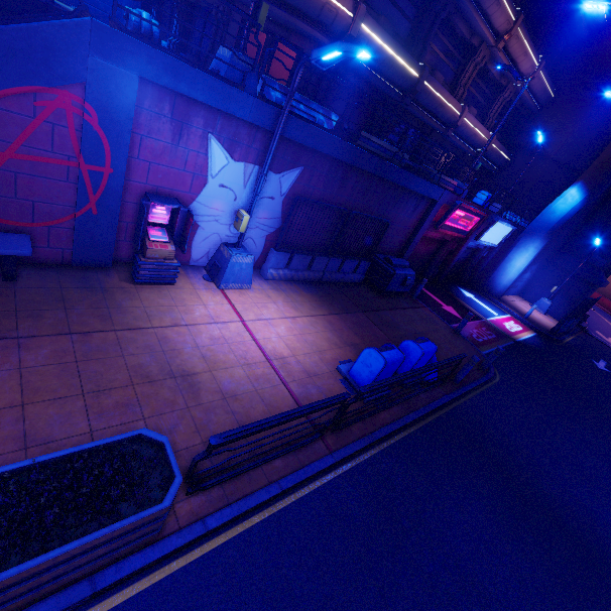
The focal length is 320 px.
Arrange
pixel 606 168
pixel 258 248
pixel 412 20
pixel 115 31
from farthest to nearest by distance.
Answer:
1. pixel 606 168
2. pixel 412 20
3. pixel 258 248
4. pixel 115 31

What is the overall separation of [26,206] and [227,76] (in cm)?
503

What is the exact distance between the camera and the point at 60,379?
5064mm

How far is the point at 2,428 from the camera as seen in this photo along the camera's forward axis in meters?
4.23

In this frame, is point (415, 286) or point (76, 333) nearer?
point (76, 333)

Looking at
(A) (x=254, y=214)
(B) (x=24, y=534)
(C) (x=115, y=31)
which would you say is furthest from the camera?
(A) (x=254, y=214)

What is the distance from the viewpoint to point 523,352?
1599 cm

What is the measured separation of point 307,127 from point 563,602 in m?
11.2

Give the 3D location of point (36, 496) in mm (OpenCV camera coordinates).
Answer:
(-2648, 1880, 3216)

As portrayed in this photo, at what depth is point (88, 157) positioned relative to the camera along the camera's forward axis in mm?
6201

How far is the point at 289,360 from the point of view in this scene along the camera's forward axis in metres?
7.73

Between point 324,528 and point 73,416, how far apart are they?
13.5ft

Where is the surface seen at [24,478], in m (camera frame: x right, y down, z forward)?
(-2.86, 1.76, 3.32)

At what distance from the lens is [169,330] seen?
22.6ft

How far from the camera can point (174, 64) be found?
6.03m

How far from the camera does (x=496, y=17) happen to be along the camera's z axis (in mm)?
16286

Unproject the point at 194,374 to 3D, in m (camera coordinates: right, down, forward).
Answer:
(-2.13, 1.32, 6.21)

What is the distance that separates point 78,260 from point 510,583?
416 inches

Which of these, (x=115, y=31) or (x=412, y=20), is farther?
(x=412, y=20)

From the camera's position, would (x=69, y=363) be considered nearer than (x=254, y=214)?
Yes

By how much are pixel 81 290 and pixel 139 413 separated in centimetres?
332

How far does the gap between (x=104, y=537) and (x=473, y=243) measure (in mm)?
22766

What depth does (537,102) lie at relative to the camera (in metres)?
23.7
